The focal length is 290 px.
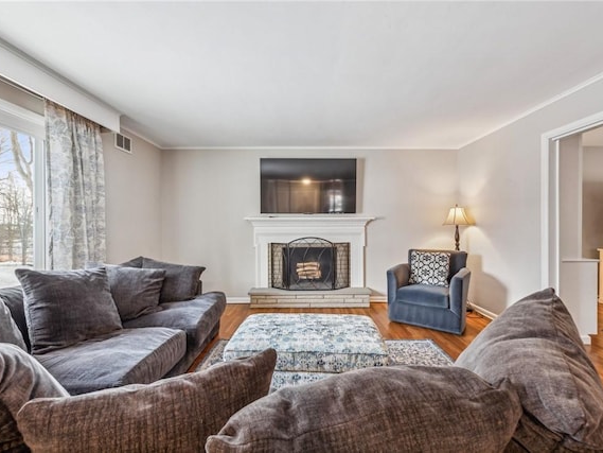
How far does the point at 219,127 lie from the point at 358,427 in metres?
3.51

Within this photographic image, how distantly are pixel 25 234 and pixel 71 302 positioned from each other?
109 centimetres

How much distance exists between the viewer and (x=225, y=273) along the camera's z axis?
4.42 m

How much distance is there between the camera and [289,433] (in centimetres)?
44

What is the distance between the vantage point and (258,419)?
46 centimetres

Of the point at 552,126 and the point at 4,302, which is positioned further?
the point at 552,126

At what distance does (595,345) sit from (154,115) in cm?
495

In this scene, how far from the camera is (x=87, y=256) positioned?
2727mm

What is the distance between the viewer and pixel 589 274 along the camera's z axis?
2791mm

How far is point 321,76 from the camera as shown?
7.34 feet

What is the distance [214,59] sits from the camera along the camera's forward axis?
201 cm

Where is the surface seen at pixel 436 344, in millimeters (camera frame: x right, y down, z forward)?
(1322, 1151, 2829)

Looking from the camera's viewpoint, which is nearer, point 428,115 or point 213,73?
point 213,73

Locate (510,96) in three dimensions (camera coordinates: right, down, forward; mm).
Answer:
(1879, -1173, 2582)

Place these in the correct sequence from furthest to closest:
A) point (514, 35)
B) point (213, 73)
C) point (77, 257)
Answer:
1. point (77, 257)
2. point (213, 73)
3. point (514, 35)

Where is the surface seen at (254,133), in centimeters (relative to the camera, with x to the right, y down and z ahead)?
(-58, -118, 368)

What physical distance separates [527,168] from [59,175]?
14.7ft

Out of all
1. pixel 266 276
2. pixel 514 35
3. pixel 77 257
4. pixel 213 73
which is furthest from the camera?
pixel 266 276

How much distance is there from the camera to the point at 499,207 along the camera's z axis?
3.48m

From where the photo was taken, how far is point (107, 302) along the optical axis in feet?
6.71

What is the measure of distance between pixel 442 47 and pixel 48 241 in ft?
11.0

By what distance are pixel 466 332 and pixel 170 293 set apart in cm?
312

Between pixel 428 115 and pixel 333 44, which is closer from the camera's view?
pixel 333 44
